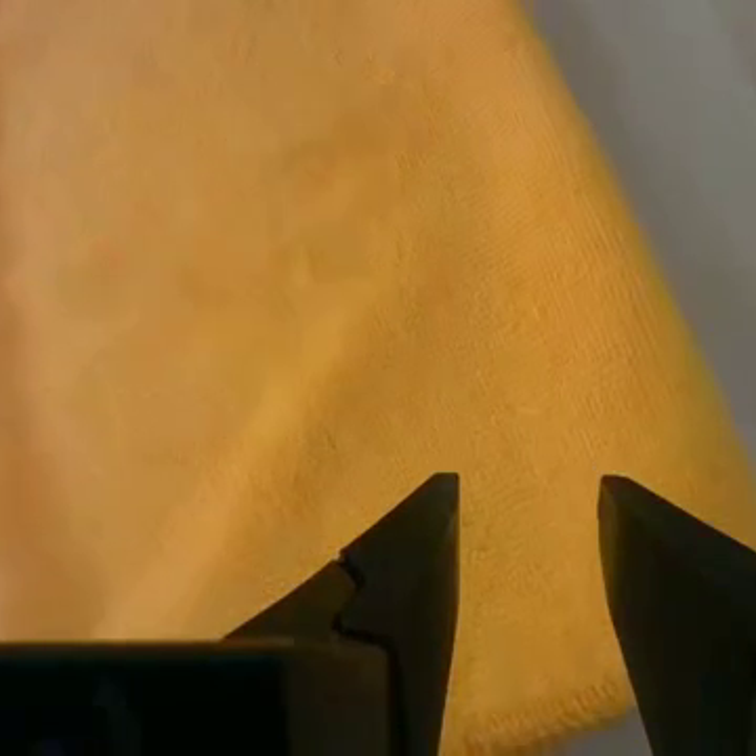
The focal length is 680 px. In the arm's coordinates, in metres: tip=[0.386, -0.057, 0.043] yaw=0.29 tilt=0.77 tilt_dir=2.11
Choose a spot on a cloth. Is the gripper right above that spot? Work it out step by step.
Cloth: pixel (523, 488)
Going straight down, the gripper lands at: (556, 536)
Offset right in the picture ≈ -0.006 m
Offset up in the picture ≈ 0.011 m
Picture right, in the arm's axes = (cos(yaw), sin(yaw)) = (cos(0.29), sin(0.29)) = (0.958, 0.286)
Picture up, in the arm's axes = (-sin(yaw), cos(yaw)) = (-0.286, 0.958)
Move = offset right · picture right + offset up · picture up = -0.006 · (0.958, 0.286) + 0.011 · (-0.286, 0.958) = (-0.009, 0.009) m
New position = tip + move = (0.386, -0.057) + (-0.009, 0.009) = (0.377, -0.048) m
Length of the move = √((-0.009)² + 0.009²) = 0.013 m
Lined up (within 0.02 m)? 0.013 < 0.02, so yes
